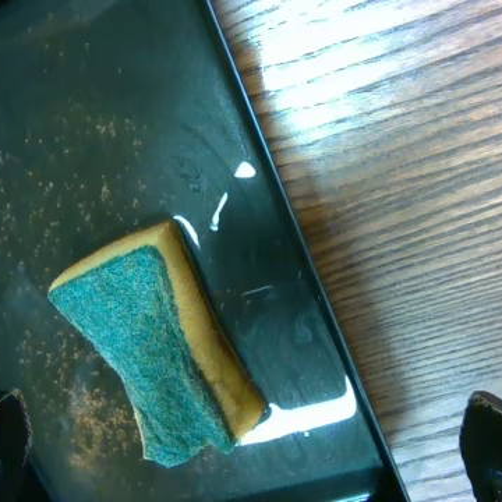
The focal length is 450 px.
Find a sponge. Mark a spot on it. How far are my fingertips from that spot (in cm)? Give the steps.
Where the fingertips would meet: at (241, 415), depth ~ 9.5 cm
Sponge: at (127, 294), depth ~ 17.1 cm
Forward = object depth - fingertip depth = 17.1 - 9.5 = 7.6 cm
Right of the fingertips ~ -4.3 cm
Down from the fingertips ~ -1.8 cm
Distance = sqrt(forward**2 + right**2 + down**2) = sqrt(7.6**2 + (-4.3)**2 + (-1.8)**2) = 8.9 cm
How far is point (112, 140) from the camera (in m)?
0.19
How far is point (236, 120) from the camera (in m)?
0.18
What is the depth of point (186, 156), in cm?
18.4
